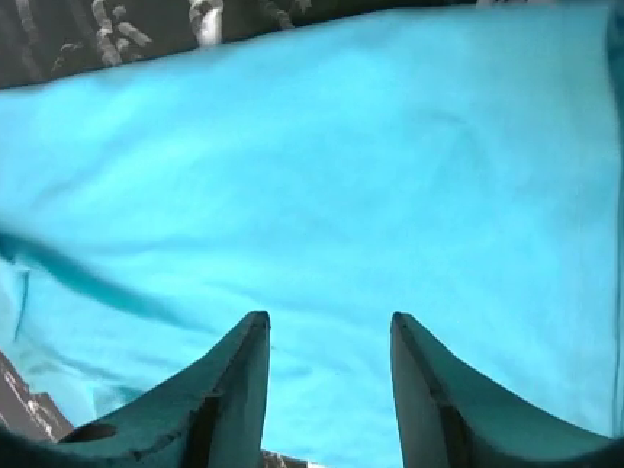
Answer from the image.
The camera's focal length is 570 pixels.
Let me know the depth of the turquoise cloth at x=440, y=164. Round it.
Answer:
About 22 cm.
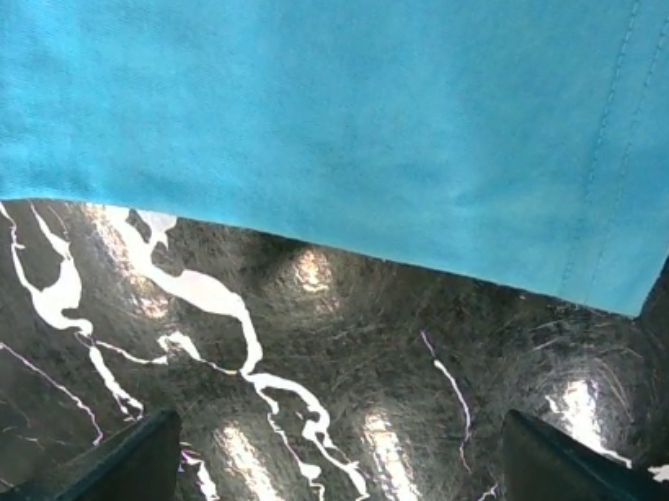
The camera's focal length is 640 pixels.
Let me know the depth of the turquoise cloth at x=490, y=111. Round it.
Answer:
About 13 cm.
